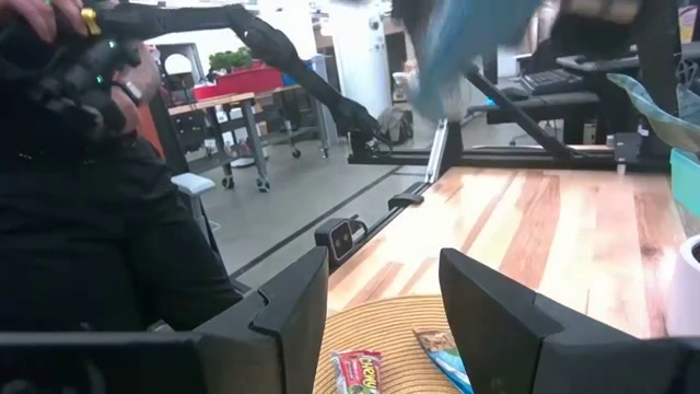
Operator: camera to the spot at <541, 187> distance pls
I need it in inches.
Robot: 24.3
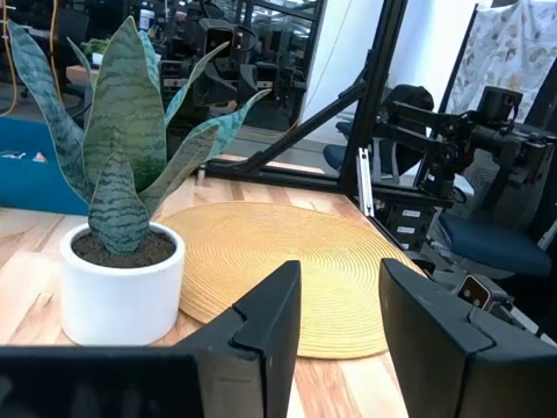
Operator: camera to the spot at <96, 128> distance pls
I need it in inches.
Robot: 9.5
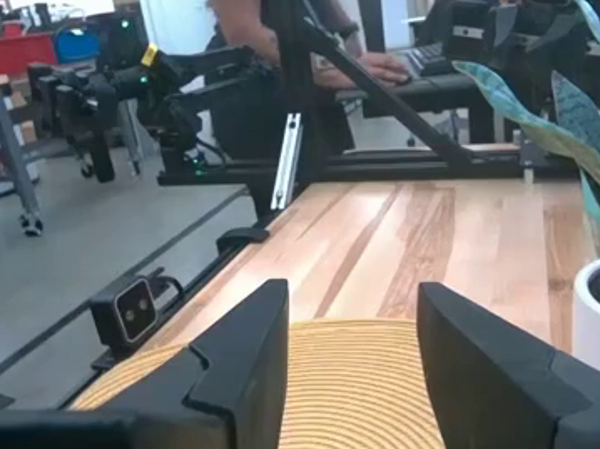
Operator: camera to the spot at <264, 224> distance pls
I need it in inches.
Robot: 27.4
